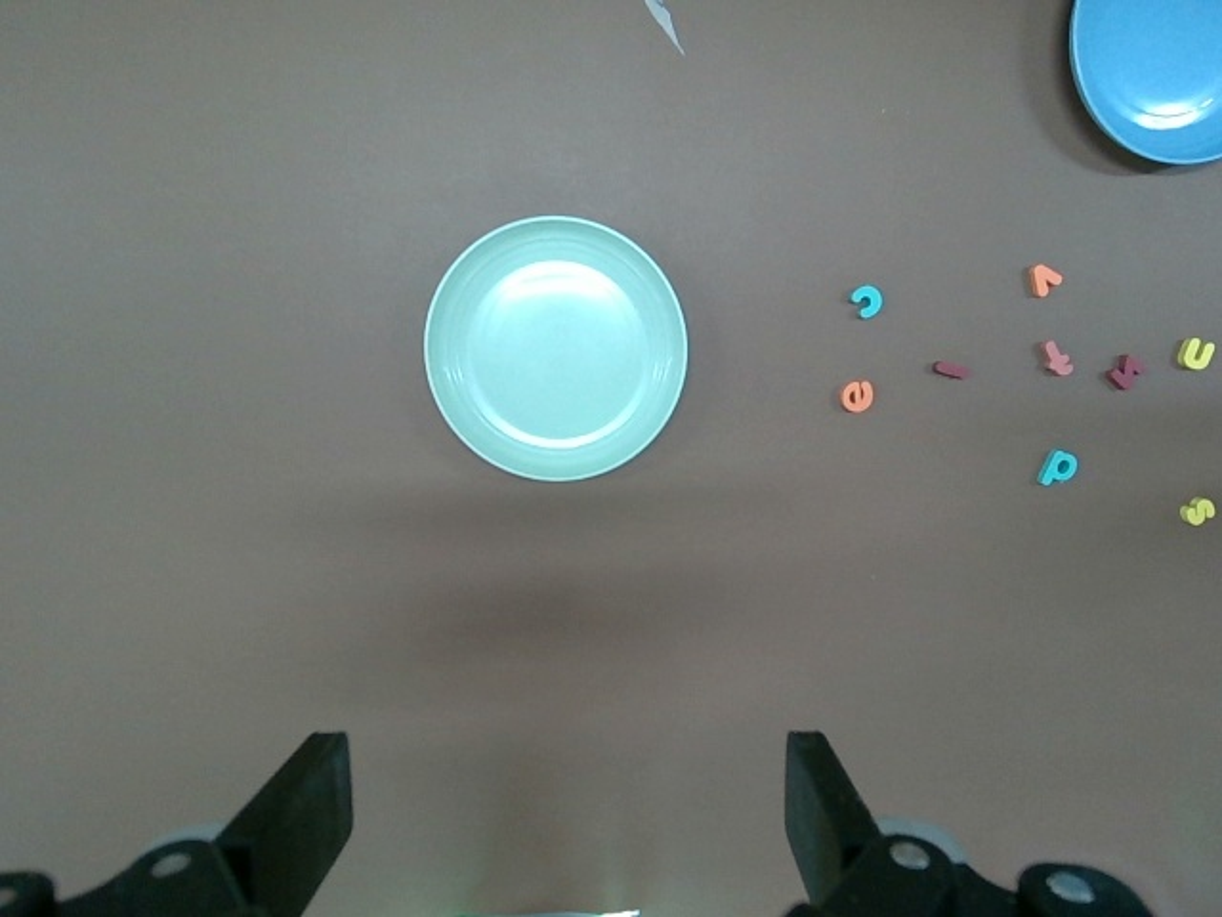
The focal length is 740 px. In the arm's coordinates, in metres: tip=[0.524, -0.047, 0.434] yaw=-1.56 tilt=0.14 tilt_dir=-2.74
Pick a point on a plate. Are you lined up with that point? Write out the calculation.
Plate: pixel (554, 329)
Going straight down, the gripper lands at: (573, 426)
Error right in the image ≈ -0.012 m
Error up in the image ≈ 0.076 m
Image right, in the arm's axes = (cos(yaw), sin(yaw)) = (cos(-1.56), sin(-1.56)) = (0.011, -1.000)
Image up, in the arm's axes = (-sin(yaw), cos(yaw)) = (1.000, 0.011)
Move = error right × image right + error up × image up = -0.012 × (0.011, -1.000) + 0.076 × (1.000, 0.011) = (0.076, 0.013) m
Goal = tip + move = (0.524, -0.047) + (0.076, 0.013) = (0.600, -0.034) m
Length of the move = √(0.076² + 0.013²) = 0.077 m
Lined up (within 0.02 m)? 0.077 ≥ 0.02, so no
